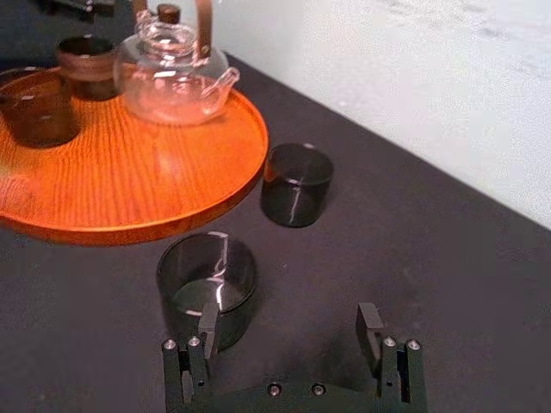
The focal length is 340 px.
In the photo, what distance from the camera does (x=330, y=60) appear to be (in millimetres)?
510

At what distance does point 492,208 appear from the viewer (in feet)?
1.34

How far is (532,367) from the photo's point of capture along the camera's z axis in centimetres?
26.6

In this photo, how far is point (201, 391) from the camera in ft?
0.45

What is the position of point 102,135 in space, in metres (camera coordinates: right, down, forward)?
(-0.202, -0.088, 0.388)

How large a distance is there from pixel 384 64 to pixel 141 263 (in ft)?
1.30

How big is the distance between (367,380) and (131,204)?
0.827 ft

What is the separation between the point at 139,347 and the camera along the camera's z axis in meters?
0.23

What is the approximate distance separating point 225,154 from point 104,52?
0.747ft

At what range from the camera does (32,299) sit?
0.797ft

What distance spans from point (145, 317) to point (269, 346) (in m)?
0.09

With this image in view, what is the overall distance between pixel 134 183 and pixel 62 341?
6.41 inches

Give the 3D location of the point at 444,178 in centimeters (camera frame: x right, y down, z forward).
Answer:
(21.7, -4.3, 43.8)

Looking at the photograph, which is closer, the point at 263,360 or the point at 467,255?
the point at 263,360

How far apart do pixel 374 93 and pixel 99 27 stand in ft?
1.65

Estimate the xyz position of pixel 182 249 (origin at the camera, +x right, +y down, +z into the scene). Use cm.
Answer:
(-6.7, 2.7, 24.1)

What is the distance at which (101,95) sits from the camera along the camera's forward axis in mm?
433

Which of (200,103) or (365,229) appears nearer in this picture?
(365,229)

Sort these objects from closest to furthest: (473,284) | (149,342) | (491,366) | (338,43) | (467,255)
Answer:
1. (149,342)
2. (491,366)
3. (473,284)
4. (467,255)
5. (338,43)

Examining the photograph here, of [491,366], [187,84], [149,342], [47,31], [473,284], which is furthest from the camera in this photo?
[47,31]

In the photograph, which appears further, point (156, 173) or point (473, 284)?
point (156, 173)

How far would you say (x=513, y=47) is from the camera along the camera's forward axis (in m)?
0.36

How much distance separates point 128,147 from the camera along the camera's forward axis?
1.248ft
